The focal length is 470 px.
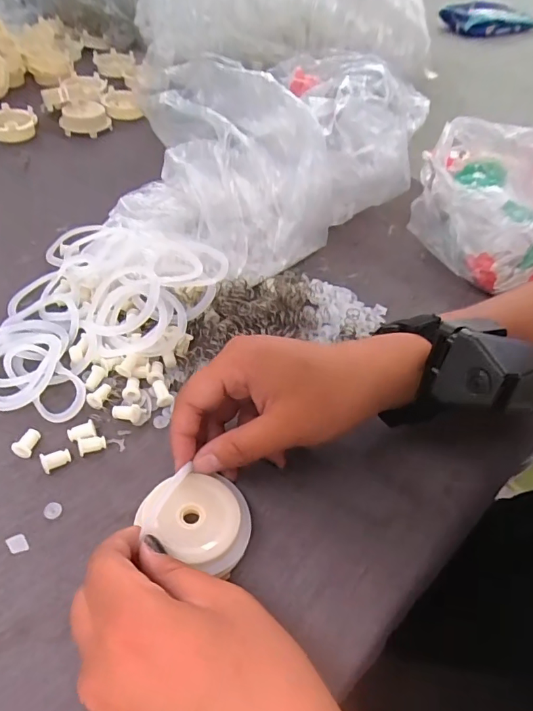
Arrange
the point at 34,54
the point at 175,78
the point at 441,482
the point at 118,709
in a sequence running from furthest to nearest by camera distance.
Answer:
the point at 34,54 → the point at 175,78 → the point at 441,482 → the point at 118,709

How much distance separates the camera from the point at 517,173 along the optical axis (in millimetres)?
416

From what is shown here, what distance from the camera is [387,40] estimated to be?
27.37 inches

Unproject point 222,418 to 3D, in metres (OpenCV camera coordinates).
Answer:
(-0.026, 0.038, 0.273)

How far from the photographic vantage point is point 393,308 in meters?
0.398

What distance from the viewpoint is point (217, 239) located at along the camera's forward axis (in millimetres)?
402

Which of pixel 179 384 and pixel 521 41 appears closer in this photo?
pixel 179 384

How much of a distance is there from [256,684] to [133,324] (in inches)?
9.51

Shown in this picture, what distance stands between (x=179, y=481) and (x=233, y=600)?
0.258 ft

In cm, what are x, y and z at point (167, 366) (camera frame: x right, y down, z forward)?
(-6.8, 0.9, 31.8)

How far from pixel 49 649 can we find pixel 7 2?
3.211 feet

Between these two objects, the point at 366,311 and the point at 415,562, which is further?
the point at 366,311

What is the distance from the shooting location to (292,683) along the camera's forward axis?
14.4cm

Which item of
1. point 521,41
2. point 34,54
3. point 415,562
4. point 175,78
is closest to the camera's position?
point 415,562

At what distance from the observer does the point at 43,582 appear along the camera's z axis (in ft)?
0.694

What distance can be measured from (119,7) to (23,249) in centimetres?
56.1

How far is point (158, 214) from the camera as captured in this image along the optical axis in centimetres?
41.3

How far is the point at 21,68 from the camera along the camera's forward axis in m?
0.657

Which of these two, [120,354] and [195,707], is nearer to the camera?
[195,707]

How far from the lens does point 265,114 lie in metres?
0.477

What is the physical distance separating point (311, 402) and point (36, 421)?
16.8cm

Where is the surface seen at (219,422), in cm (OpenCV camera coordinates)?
(-2.8, 4.1, 27.3)
